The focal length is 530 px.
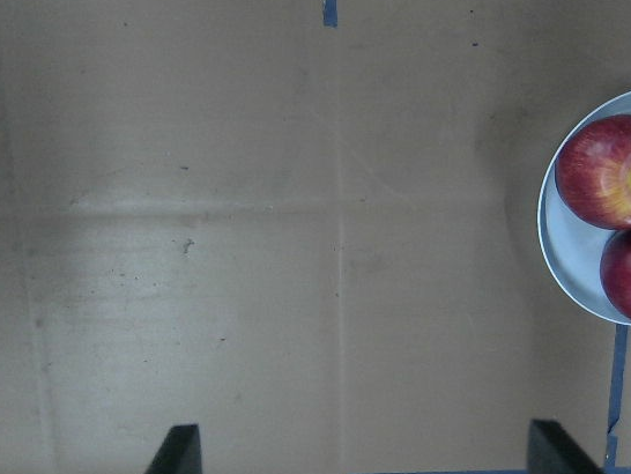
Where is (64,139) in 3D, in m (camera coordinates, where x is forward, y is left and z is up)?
(0.409, 0.191, 0.074)

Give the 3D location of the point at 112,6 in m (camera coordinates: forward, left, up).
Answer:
(0.393, 0.148, 0.169)

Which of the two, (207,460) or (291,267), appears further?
(207,460)

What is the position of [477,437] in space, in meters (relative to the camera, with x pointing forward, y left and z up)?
(0.449, -0.138, -0.170)

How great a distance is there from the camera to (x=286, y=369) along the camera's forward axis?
44.0 cm

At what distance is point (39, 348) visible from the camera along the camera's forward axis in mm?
438

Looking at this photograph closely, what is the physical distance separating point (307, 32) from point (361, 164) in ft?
0.343

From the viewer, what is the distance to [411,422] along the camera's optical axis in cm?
44.7

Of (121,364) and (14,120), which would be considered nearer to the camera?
(14,120)

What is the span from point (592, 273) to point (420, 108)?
0.187 metres

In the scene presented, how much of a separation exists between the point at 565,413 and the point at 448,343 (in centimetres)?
11.9

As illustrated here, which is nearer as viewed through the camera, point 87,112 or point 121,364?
point 87,112

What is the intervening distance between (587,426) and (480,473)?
0.099 meters

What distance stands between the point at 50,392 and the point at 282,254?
22.6 cm

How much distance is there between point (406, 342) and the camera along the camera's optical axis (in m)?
0.435

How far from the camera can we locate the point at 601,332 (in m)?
0.432

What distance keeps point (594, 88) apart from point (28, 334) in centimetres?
48.4

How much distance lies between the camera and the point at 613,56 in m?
0.395

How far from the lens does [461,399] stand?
44.4 centimetres

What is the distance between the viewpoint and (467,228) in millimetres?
419

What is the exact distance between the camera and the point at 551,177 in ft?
1.316
